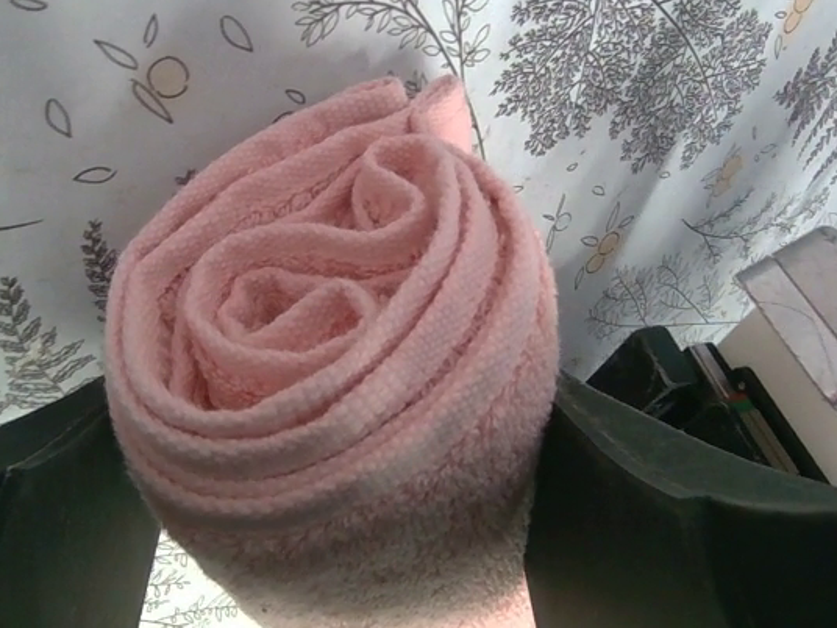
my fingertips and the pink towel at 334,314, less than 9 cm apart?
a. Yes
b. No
a
